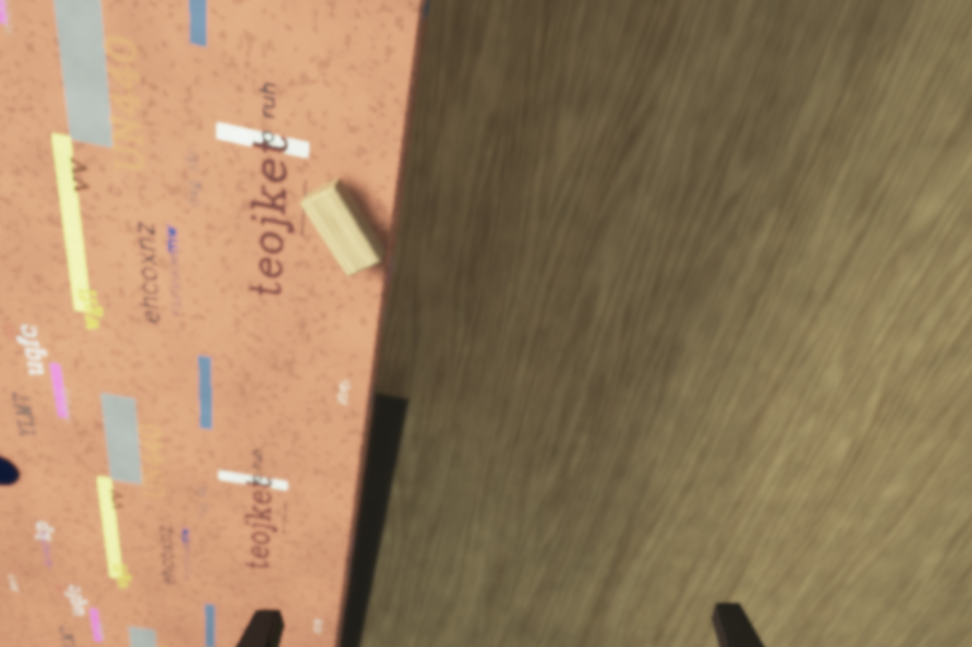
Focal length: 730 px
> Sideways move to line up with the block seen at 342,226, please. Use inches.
2.8 inches left
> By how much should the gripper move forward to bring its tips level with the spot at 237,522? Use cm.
25.0 centimeters
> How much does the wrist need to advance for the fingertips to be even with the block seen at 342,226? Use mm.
244 millimeters
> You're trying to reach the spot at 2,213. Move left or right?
Left
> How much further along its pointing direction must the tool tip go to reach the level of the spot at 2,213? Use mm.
263 millimeters
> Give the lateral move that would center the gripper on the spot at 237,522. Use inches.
6.7 inches left
